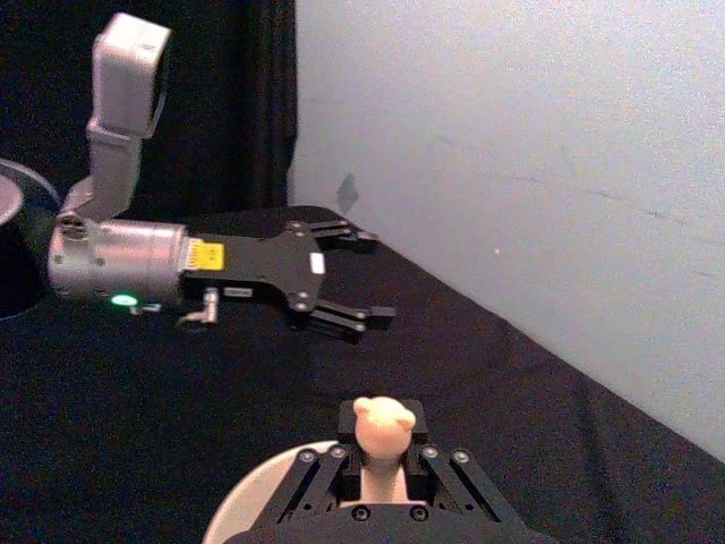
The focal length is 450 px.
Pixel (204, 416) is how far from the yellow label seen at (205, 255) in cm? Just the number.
14.0
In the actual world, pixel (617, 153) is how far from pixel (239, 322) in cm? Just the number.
40.9
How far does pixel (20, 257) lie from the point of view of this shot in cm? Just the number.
26.9
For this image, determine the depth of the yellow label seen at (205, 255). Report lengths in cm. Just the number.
31.0
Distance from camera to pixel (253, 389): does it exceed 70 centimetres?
no
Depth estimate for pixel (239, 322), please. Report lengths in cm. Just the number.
48.4
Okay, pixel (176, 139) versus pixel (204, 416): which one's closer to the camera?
pixel (204, 416)
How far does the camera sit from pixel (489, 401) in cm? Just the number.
40.8
